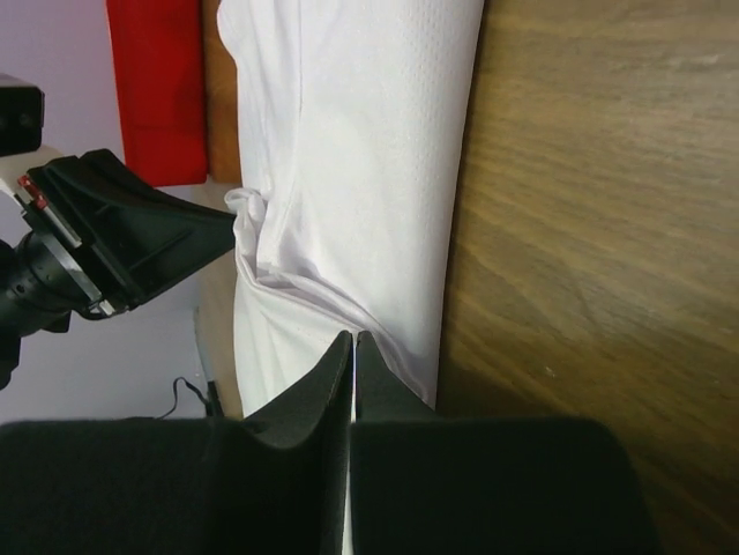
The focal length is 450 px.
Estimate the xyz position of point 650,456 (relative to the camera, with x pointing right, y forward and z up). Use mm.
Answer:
(45, 72, -28)

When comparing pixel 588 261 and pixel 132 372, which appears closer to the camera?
pixel 588 261

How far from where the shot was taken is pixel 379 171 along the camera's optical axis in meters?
0.128

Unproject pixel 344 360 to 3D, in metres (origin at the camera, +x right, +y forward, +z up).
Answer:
(-0.007, 0.116, -0.021)

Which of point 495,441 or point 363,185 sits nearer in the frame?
point 495,441

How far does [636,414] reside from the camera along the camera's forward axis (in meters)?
0.073

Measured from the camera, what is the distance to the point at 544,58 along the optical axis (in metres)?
0.082

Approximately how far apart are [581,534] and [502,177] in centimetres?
7.8

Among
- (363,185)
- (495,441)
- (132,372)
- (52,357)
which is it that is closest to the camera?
(495,441)

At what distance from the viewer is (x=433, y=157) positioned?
107 mm

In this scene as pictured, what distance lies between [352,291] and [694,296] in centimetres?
10.2

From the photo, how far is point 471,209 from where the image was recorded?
10.5cm

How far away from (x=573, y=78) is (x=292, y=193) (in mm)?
129

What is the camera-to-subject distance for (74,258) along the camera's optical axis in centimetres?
27.8

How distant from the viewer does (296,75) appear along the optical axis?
181 millimetres

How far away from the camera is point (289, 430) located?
72mm

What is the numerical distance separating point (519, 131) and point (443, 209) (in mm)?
27

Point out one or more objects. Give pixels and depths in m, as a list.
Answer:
- cloth (360, 260): 0.144 m
